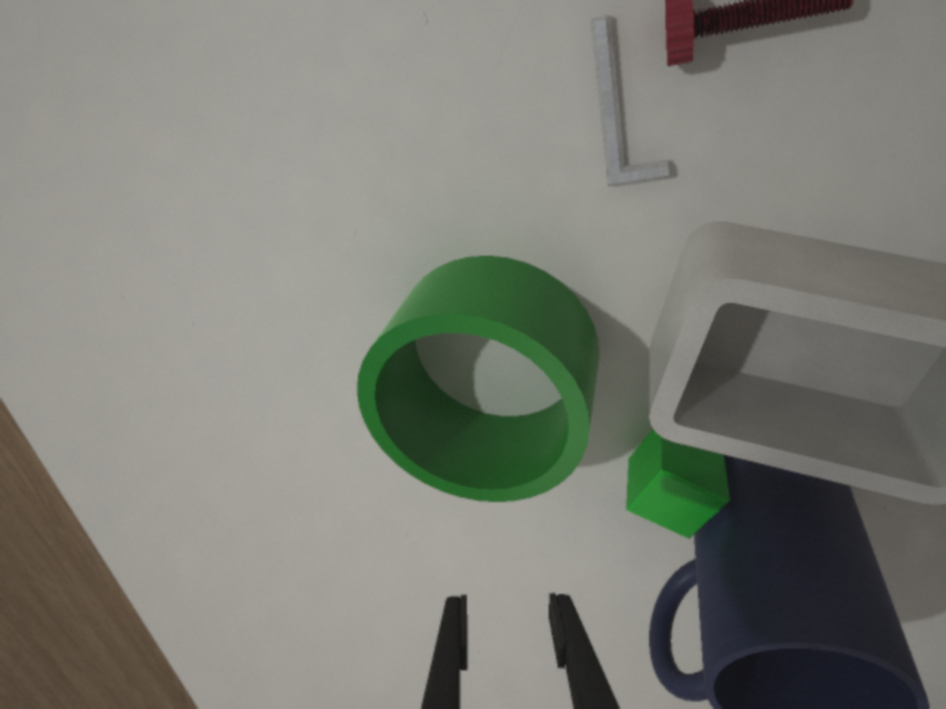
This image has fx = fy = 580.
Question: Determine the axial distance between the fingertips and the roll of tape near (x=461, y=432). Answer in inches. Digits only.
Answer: 4.8

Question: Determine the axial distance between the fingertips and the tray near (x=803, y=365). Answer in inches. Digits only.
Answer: 3.5

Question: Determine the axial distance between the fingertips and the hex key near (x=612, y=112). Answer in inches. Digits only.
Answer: 3.3

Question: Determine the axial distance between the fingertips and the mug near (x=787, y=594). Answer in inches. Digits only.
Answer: 1.4

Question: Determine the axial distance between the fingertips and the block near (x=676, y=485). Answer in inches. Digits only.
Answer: 3.2

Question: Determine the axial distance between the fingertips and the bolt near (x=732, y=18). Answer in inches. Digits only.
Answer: 2.4

